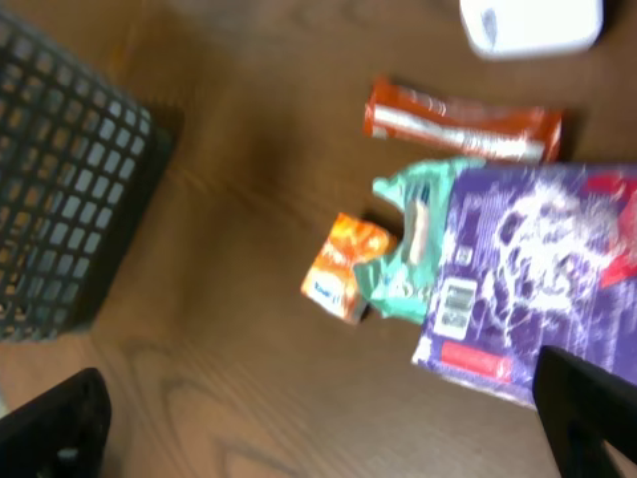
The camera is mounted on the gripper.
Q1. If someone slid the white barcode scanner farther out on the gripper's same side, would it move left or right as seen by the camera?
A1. right

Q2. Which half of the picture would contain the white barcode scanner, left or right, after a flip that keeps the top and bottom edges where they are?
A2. left

